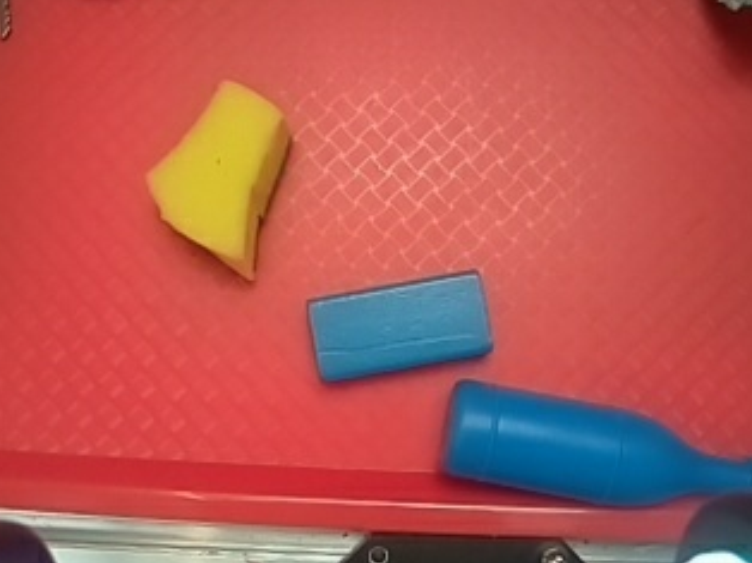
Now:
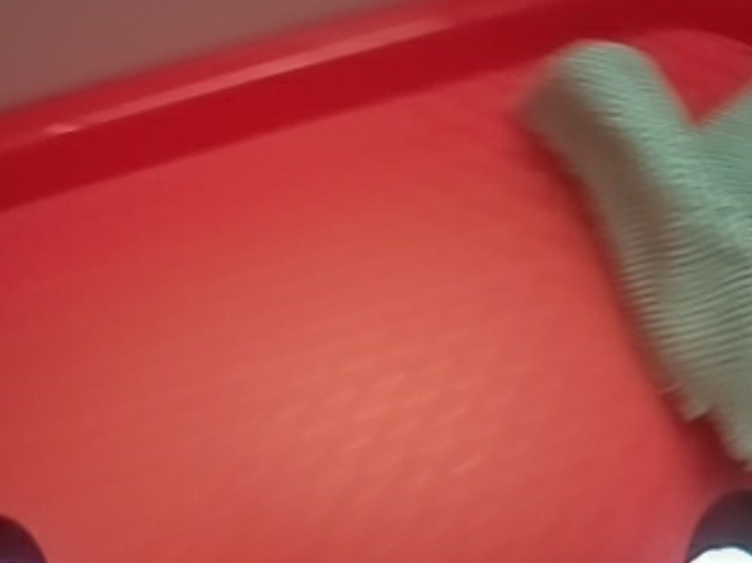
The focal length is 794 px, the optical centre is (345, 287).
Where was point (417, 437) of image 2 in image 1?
out of view
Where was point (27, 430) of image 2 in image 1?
out of view
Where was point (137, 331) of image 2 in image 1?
out of view
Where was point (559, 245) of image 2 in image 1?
out of view
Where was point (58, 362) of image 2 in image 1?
out of view
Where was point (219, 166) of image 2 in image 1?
out of view
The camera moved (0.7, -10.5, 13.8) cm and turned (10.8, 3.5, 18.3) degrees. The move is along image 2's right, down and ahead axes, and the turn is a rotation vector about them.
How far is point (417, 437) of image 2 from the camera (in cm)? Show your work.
Same point in image 1: out of view, so can't triangulate
Estimated depth ≈ 18.8 cm
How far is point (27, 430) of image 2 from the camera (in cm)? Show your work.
Same point in image 1: out of view, so can't triangulate
Estimated depth ≈ 19.1 cm
